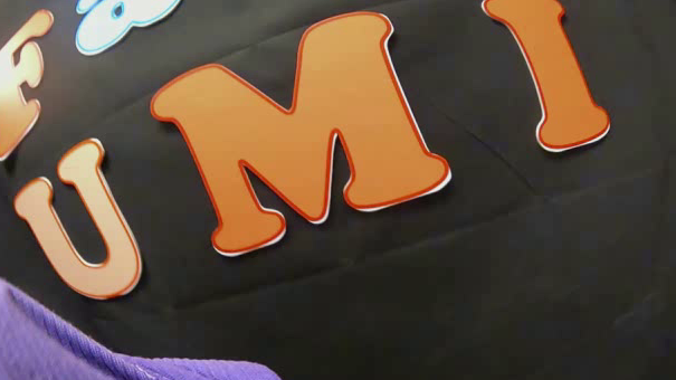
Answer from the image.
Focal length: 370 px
Prompt: So how far away from us is point (255, 311) in this picture? Roughly is fine. Tell me briefly.
Response: That's 0.53 m.

Prompt: Now find how far point (255, 311) is from point (572, 173). Roughly is fine. Tell me briefly.
Response: Straight line: 0.57 m.

Prompt: How far is point (462, 49) to point (457, 132)? Roughly is fine. Tell me briefly.
Response: About 0.14 m.

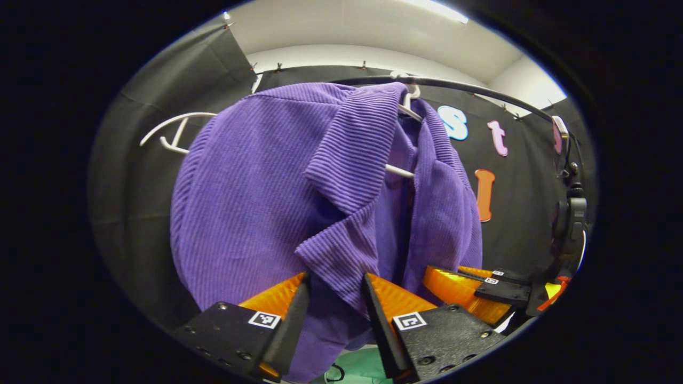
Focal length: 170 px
Prompt: So how far away from us is point (359, 80) in this picture? Roughly is fine. Tell me briefly.
Response: That's 0.22 m.

Prompt: Now find how far point (460, 190) is from point (259, 280). Roughly is fine. Tell me briefly.
Response: Straight line: 0.22 m.

Prompt: How far is point (359, 80) to point (213, 152)? Roughly is fine. Tell me briefly.
Response: About 0.25 m.

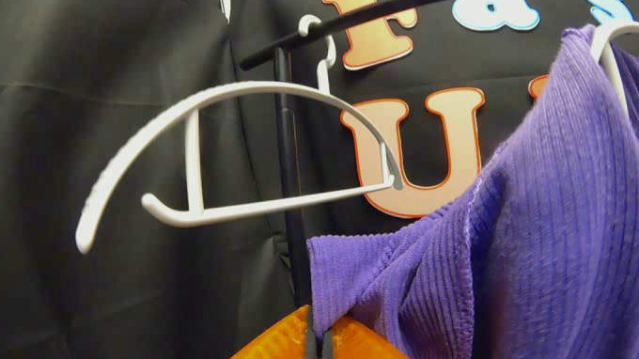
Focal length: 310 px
Prompt: So how far away from us is point (243, 316) in this picture? Roughly is fine. Tell me briefly.
Response: That's 0.57 m.

Prompt: Now find how far point (244, 31) is from point (283, 51). Roughly is fine. Tell me briefly.
Response: Straight line: 0.69 m.

Prompt: How far is point (243, 316) to point (241, 103)? Roughly is fine. Tell me briefly.
Response: About 0.62 m.

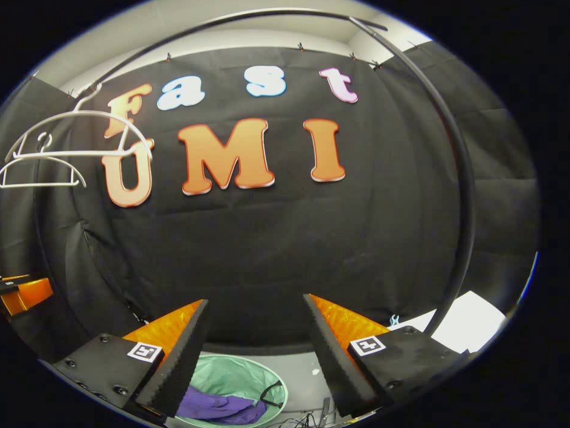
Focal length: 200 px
Prompt: So how far away from us is point (212, 182) in this picture? Roughly is fine. Tell me briefly.
Response: That's 0.69 m.

Prompt: Now find how far point (305, 136) is from point (224, 320). Roughly is fine. Tell me briefly.
Response: Straight line: 1.06 m.

Prompt: How far is point (212, 182) to point (134, 294)? Roughly is fine. Tell me briefly.
Response: About 0.84 m.

